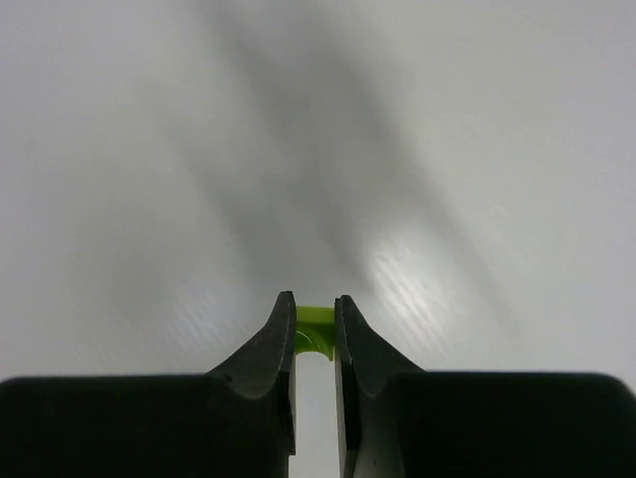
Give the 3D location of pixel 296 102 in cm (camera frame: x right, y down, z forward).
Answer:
(-1.0, -6.1, 17.8)

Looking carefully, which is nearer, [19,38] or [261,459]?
[261,459]

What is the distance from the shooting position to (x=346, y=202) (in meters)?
0.187

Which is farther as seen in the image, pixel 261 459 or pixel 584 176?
pixel 584 176

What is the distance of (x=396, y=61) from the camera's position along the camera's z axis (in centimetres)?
17.3

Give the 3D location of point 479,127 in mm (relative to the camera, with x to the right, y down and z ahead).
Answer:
(72, -50, 178)

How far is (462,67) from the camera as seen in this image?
173 millimetres

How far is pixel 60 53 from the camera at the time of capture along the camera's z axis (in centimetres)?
17.7

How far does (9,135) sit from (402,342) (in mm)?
210

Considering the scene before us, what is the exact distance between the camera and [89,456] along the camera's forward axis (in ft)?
0.099

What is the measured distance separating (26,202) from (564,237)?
0.257m

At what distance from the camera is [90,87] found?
0.179 metres

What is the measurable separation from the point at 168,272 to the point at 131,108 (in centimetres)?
7.7

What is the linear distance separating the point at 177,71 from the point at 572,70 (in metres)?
0.173

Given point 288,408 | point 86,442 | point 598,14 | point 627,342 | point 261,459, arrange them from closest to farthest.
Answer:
point 86,442 < point 261,459 < point 288,408 < point 598,14 < point 627,342

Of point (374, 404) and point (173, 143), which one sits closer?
point (374, 404)

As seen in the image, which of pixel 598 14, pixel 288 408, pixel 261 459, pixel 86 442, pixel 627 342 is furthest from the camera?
pixel 627 342

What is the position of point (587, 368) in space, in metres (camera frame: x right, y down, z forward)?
(0.139, 0.067, 0.200)

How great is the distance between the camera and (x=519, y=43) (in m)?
0.170

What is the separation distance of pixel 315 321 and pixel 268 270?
5.7cm

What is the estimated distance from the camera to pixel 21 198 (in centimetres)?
19.1

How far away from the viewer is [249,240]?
19.2 cm

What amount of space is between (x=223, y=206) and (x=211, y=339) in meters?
0.068
